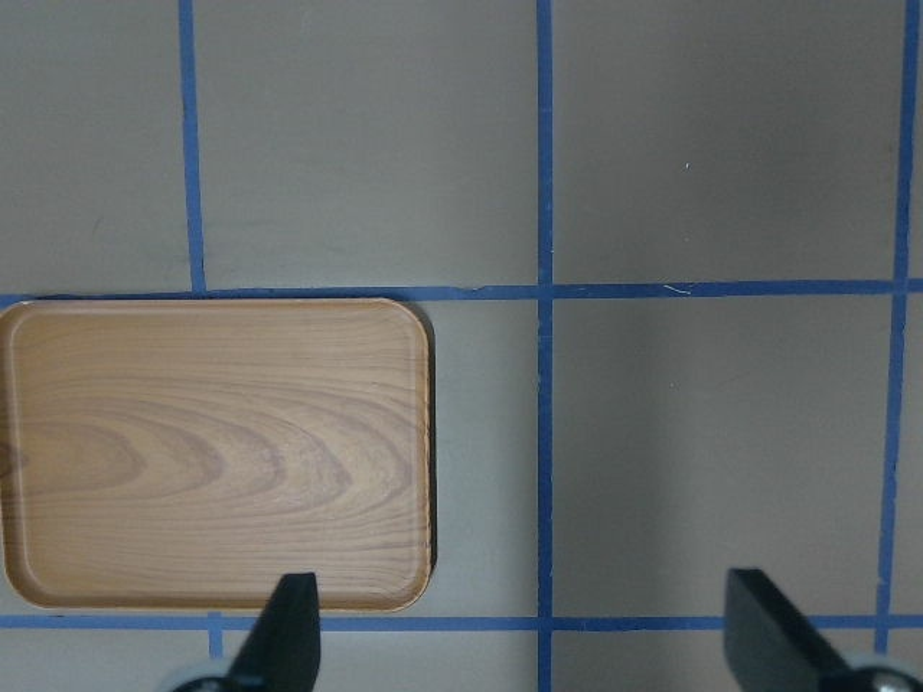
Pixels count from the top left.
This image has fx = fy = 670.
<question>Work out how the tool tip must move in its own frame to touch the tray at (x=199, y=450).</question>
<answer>left: 0.206 metres / down: 0.052 metres / forward: 0.316 metres</answer>
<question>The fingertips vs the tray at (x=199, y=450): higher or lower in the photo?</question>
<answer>lower</answer>
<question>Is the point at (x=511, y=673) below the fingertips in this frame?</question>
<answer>yes</answer>
